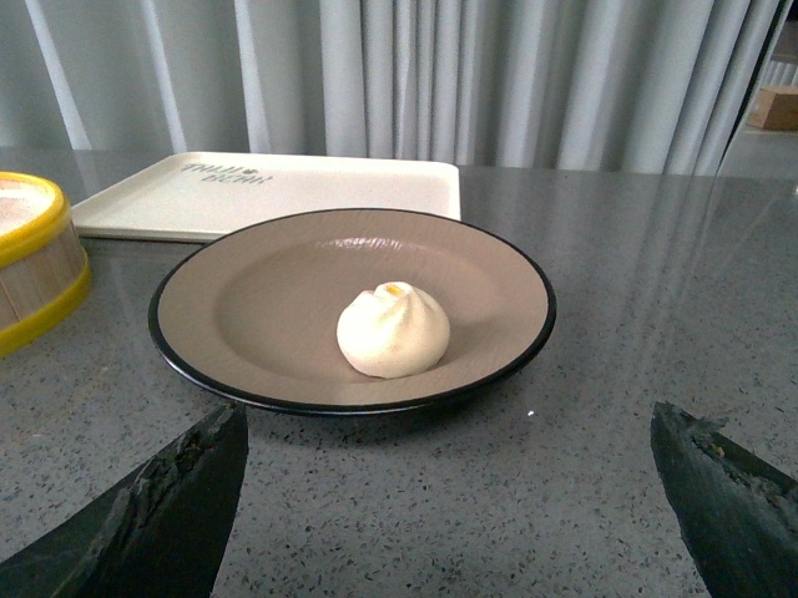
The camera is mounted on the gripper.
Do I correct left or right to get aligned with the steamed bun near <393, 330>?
left
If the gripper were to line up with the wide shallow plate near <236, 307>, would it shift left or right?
left
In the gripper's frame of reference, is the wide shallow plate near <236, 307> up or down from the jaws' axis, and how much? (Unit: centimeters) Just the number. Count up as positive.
-8.3
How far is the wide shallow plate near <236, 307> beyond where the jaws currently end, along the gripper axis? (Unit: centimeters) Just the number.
18.5
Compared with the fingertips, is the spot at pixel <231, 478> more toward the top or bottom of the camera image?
bottom
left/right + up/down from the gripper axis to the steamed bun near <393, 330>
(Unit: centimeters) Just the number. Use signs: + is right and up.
-1.1, -6.0
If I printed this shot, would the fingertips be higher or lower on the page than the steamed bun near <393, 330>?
lower
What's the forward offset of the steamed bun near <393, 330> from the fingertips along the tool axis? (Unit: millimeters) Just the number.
123
